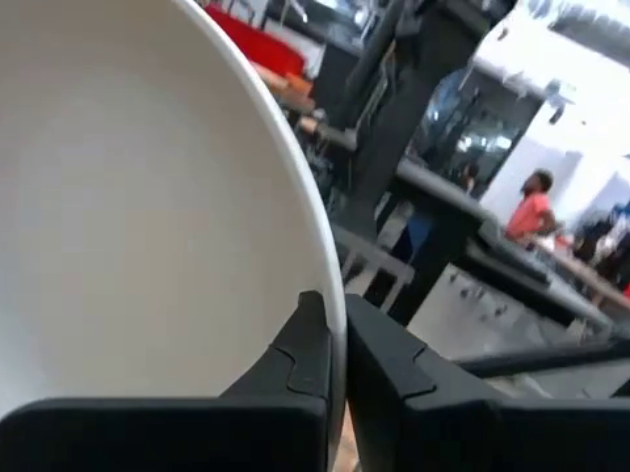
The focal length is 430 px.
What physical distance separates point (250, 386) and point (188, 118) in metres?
0.088

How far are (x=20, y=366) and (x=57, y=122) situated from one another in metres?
0.093

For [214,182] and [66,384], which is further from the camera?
[66,384]

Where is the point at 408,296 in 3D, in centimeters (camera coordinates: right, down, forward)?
(22.6, 14.8, 103.9)

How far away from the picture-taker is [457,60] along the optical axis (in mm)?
440

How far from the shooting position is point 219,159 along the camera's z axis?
0.398 ft

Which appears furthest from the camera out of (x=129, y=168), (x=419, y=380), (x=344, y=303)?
(x=129, y=168)

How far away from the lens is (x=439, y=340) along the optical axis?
293.8cm

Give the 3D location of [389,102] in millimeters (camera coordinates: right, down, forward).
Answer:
(76, -138, 444)

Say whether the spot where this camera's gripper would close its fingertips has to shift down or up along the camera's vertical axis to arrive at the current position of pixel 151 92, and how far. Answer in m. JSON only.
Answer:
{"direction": "up", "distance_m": 0.064}

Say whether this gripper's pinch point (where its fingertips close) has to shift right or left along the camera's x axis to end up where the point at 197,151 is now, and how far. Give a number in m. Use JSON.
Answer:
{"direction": "left", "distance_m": 0.040}

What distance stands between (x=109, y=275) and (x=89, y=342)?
28 mm

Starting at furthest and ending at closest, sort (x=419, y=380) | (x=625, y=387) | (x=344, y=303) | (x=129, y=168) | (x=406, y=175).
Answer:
1. (x=406, y=175)
2. (x=625, y=387)
3. (x=129, y=168)
4. (x=344, y=303)
5. (x=419, y=380)

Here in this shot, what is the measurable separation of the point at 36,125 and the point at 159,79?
2.22 inches

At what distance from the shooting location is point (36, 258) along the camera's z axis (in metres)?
0.158

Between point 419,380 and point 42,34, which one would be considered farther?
point 42,34

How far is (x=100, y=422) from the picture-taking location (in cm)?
3.4

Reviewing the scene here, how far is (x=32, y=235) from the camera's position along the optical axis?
0.156 metres

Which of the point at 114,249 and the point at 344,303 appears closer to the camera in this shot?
the point at 344,303

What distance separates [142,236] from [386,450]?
0.110 metres

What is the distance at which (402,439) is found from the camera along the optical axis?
0.062 m

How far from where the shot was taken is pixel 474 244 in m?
0.992

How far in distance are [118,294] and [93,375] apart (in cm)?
3.2

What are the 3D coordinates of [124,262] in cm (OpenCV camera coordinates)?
(-6.9, 1.0, 15.0)

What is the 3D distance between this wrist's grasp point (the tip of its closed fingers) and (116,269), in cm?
8.9

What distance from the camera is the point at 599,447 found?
1.47 inches

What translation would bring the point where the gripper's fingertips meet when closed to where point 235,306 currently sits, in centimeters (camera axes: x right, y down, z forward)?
(-3.0, 0.2, 2.2)
